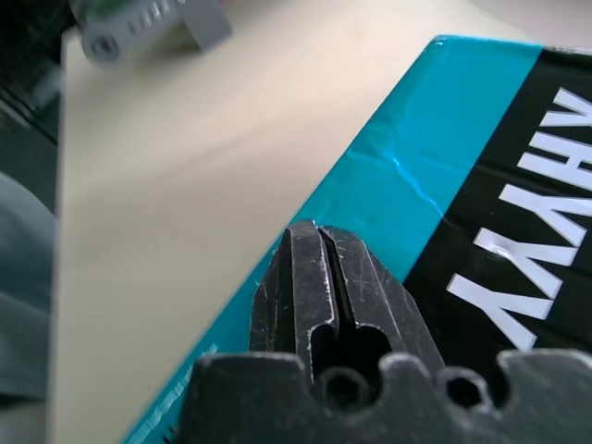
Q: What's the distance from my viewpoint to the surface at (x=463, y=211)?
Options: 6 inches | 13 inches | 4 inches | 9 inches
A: 4 inches
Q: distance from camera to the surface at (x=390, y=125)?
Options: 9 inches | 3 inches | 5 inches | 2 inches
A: 5 inches
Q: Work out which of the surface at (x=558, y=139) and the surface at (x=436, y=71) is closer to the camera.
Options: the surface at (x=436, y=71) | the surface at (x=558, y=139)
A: the surface at (x=558, y=139)
